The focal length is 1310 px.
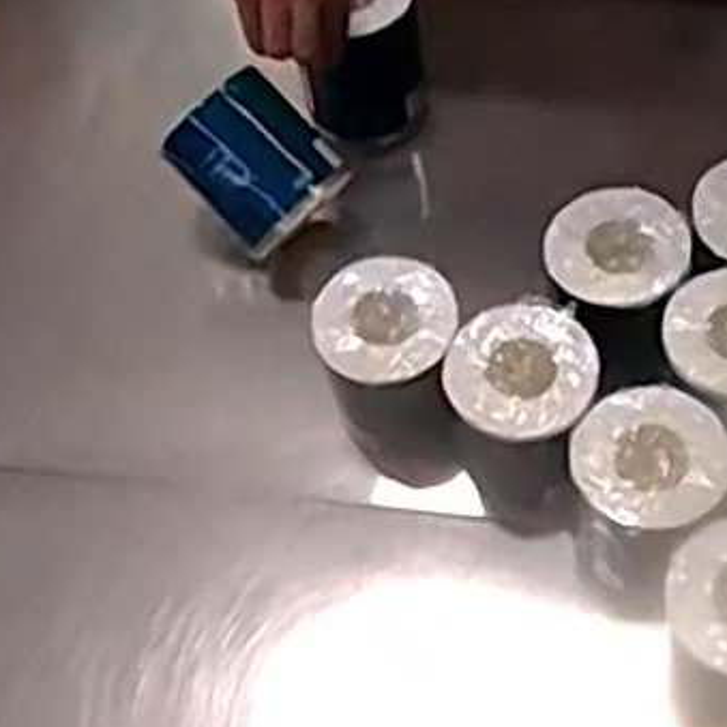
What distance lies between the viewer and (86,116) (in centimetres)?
113.2

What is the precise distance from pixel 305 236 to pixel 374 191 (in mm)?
65

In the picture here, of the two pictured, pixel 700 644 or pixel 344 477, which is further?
pixel 344 477

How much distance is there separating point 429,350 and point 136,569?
257 millimetres

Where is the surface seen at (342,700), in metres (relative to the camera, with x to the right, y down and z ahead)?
(-0.013, 0.212, 0.827)

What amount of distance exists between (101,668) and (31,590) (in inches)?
3.25

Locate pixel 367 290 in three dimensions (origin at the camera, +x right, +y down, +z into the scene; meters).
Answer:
(0.003, -0.046, 0.835)

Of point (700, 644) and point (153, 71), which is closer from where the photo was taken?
point (700, 644)

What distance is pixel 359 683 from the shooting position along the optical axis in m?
0.829

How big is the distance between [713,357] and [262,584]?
0.325 meters

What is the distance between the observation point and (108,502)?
0.929 metres

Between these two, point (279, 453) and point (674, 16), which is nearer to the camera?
point (279, 453)

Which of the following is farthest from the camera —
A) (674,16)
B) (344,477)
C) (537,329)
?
(674,16)

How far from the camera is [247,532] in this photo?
2.898 feet

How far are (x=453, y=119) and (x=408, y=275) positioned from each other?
304mm

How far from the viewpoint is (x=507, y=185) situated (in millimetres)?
1095

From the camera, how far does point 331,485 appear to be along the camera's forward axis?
0.906m

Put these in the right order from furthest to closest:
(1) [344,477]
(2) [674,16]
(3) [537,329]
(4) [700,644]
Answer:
1. (2) [674,16]
2. (1) [344,477]
3. (3) [537,329]
4. (4) [700,644]

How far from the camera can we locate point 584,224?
0.842 metres

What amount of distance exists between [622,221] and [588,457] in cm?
16.9

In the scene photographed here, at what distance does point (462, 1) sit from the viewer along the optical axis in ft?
3.521

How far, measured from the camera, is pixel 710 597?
27.60 inches

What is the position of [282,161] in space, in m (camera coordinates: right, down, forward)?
(-0.055, -0.139, 0.911)
